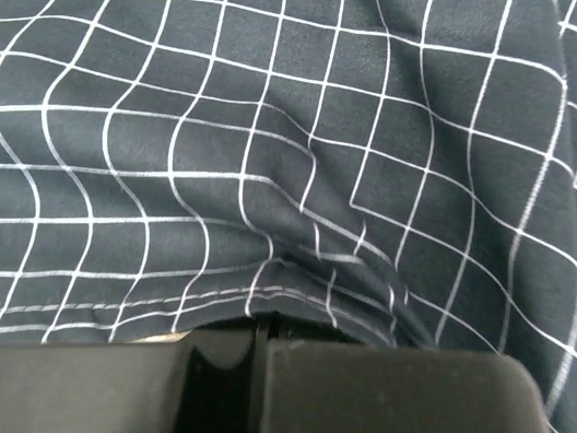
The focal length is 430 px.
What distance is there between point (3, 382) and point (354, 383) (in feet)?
0.089

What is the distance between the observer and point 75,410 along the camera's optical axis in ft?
0.104

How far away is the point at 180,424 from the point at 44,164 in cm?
14.1

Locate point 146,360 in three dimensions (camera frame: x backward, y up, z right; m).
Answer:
(-0.035, -0.012, -0.011)

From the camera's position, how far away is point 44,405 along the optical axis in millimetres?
32

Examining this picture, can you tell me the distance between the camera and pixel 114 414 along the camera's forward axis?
3.2 centimetres

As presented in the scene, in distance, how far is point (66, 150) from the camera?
0.151 m

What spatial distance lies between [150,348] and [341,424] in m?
0.017

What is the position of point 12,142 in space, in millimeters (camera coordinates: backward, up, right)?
(-151, 26, -96)

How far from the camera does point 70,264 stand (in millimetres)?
153

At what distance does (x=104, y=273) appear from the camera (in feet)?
0.499

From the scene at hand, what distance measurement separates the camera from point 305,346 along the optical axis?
0.035 metres

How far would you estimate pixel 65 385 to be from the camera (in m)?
0.033
